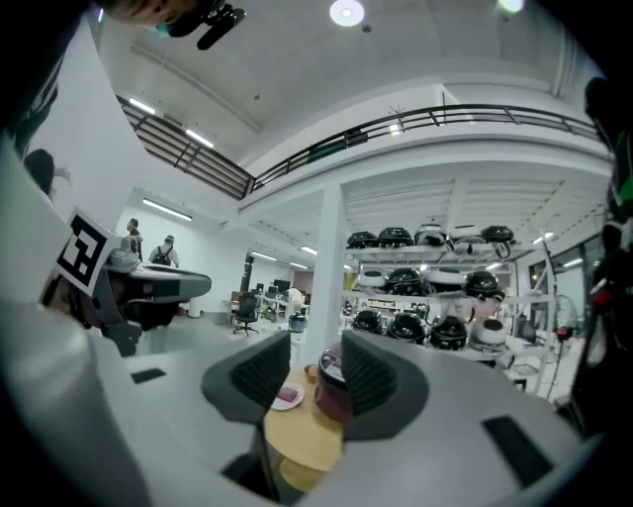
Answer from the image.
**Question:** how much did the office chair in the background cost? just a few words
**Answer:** can't tell from a photo

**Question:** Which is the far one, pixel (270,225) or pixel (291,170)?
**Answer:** pixel (270,225)

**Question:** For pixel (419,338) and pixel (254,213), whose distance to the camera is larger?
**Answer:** pixel (254,213)

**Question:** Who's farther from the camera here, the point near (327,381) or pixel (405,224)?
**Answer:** pixel (405,224)

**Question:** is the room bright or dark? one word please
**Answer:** bright

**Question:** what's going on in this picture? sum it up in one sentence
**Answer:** a fisheye view past two dark gripper fingers shows a small wooden table with a plate and a dark container on it, in a big white workshop with shelves of black and white equipment and a few people around.

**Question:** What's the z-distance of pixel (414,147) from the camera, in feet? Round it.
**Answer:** ~4 feet

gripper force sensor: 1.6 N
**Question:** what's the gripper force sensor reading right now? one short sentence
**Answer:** the gripper force sensor reads 1.6 N.

